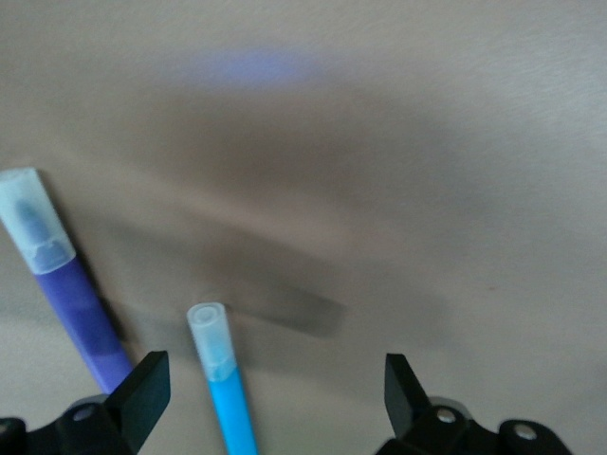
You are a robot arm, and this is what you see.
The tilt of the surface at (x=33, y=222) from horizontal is 32°.
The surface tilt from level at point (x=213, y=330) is 16°.
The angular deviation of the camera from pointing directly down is 29°.
